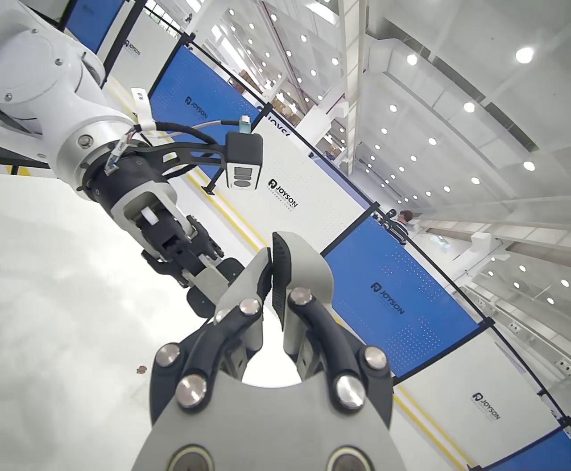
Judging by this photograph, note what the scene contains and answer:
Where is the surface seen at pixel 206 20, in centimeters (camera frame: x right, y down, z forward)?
(-125.2, -336.8, 346.3)

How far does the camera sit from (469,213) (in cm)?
432.9

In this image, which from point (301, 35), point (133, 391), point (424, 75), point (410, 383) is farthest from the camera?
point (301, 35)

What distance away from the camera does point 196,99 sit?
5.349 ft

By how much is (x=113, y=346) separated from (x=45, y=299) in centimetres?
10.6

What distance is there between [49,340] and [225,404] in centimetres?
33.1

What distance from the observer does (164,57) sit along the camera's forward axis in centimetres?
159.3

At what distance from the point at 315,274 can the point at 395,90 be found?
4464mm

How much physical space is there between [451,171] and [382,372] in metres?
5.10

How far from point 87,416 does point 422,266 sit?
1530 millimetres

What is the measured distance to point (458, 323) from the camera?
124.8cm

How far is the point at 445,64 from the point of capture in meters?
2.62

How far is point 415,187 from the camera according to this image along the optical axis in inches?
203.86

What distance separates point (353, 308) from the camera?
1480 mm

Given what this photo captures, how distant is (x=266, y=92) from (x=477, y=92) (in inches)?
157.09

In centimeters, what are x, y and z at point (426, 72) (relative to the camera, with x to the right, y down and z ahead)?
(197.0, -206.7, 286.3)

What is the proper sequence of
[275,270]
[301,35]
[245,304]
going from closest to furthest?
[245,304] → [275,270] → [301,35]

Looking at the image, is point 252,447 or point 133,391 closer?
point 252,447

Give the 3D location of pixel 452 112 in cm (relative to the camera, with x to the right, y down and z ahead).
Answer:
(244.3, -160.4, 301.8)

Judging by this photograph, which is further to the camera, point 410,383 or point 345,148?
point 345,148

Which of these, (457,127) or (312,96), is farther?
(312,96)

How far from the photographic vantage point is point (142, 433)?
23.3 cm

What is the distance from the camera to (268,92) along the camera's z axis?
5.02 m
